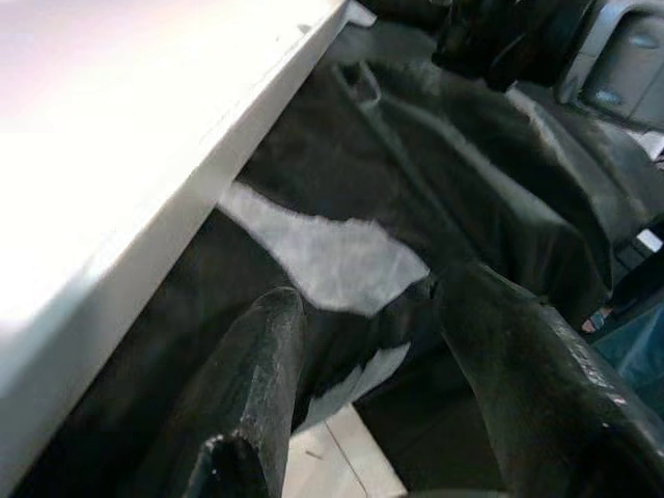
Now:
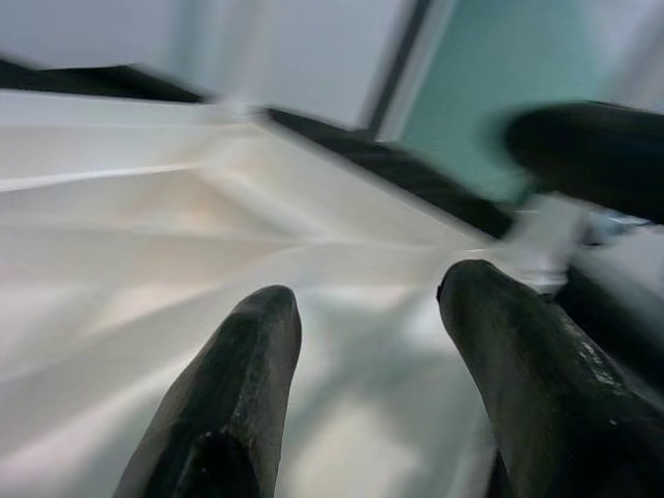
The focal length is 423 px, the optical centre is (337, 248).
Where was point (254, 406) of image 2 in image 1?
on the gripper
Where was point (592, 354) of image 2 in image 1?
on the gripper
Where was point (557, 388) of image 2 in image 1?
on the gripper
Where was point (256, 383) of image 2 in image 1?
on the gripper
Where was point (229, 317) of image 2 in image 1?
on the gripper
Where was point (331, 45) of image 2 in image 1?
out of view
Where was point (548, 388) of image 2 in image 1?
on the gripper
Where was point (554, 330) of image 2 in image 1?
on the gripper
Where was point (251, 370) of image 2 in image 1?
on the gripper
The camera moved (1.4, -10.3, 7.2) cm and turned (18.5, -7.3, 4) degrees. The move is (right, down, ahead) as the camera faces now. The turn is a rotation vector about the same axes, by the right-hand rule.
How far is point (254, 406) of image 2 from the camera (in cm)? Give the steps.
Same point in image 1: it moves with the camera, so can't triangulate
Depth by eye ≈ 6.2 cm
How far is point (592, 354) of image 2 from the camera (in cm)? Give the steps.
Same point in image 1: it moves with the camera, so can't triangulate
Depth by eye ≈ 6.4 cm
